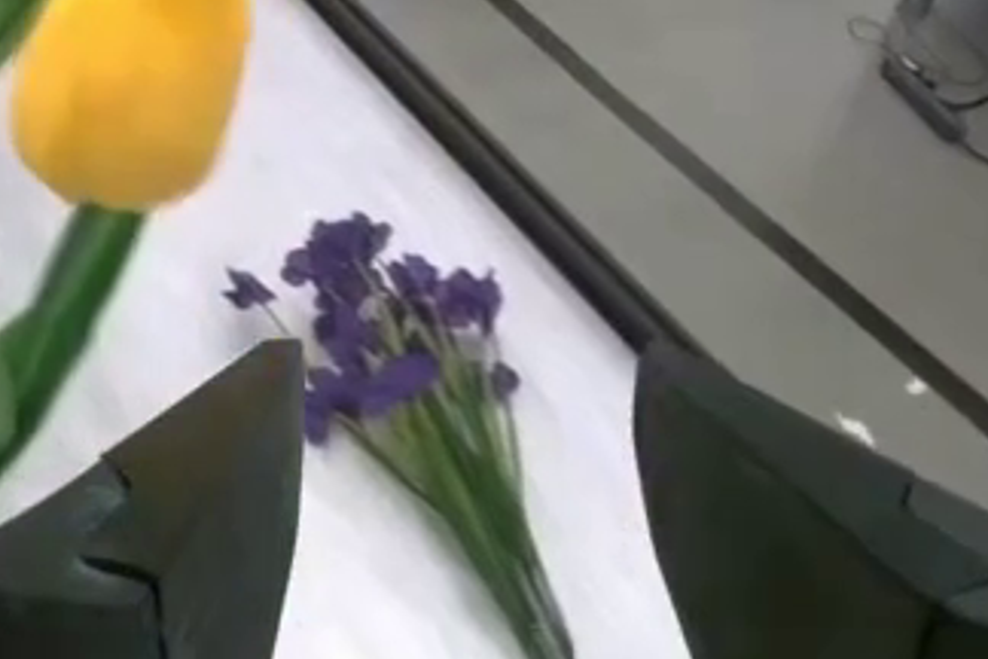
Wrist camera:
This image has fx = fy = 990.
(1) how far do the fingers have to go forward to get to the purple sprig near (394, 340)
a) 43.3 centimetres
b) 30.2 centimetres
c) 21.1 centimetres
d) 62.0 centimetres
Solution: b
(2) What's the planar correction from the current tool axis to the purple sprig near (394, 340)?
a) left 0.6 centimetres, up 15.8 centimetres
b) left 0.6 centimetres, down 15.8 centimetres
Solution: b
